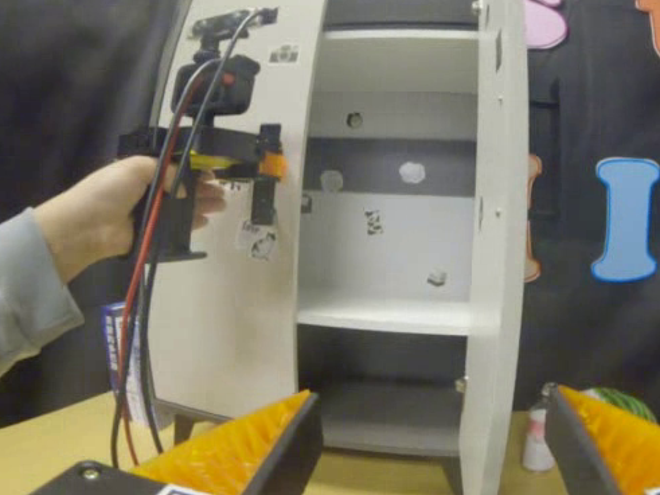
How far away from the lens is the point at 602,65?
79.1 centimetres

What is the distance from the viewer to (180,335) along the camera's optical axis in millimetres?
692

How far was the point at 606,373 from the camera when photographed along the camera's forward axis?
0.846 meters

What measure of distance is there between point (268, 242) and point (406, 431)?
419mm

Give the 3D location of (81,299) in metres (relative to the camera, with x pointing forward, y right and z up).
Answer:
(1.127, -0.758, -0.182)

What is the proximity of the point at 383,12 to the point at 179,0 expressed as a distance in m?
0.895

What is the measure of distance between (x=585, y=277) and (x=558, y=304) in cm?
9.5

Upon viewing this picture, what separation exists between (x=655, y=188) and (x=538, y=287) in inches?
15.41

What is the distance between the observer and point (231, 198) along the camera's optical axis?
25.08 inches

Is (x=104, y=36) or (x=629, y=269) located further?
(x=104, y=36)

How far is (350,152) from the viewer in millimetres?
892

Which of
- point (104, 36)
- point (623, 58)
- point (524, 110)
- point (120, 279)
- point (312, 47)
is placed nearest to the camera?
point (524, 110)

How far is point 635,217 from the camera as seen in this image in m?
0.796

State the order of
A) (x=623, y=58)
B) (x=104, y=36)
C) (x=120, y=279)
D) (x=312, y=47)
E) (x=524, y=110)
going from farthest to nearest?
(x=120, y=279) > (x=104, y=36) > (x=623, y=58) > (x=312, y=47) > (x=524, y=110)

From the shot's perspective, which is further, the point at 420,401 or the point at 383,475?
the point at 420,401

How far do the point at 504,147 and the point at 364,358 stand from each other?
0.743 meters

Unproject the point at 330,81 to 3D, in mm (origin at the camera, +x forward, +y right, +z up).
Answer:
(803, -13, 372)

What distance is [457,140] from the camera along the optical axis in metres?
0.817

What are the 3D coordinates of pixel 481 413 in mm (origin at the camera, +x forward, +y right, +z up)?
(357, 133, -180)

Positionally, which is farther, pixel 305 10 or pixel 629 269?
pixel 629 269

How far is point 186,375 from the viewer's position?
0.700 metres

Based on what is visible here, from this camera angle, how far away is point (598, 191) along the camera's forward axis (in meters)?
0.825

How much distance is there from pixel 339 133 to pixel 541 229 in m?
0.508
